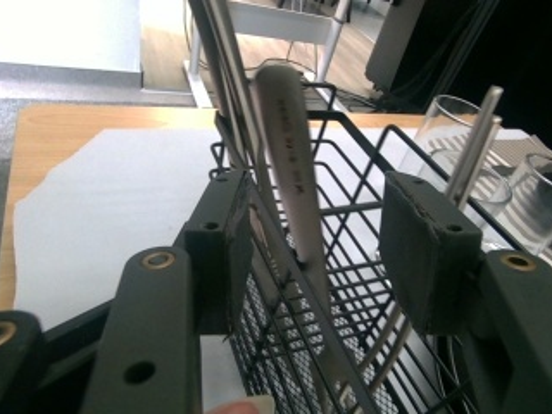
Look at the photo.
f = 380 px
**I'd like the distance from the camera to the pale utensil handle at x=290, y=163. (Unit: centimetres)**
The depth is 10.7 centimetres.

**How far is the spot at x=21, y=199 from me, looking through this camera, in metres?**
0.314 metres from the camera.

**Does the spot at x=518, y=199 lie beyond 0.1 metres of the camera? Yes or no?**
yes

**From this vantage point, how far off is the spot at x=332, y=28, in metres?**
About 2.008 metres from the camera.

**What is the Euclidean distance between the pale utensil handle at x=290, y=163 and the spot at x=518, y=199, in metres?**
Around 0.281 metres.

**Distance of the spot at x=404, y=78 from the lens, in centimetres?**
It's 190.9 centimetres away.

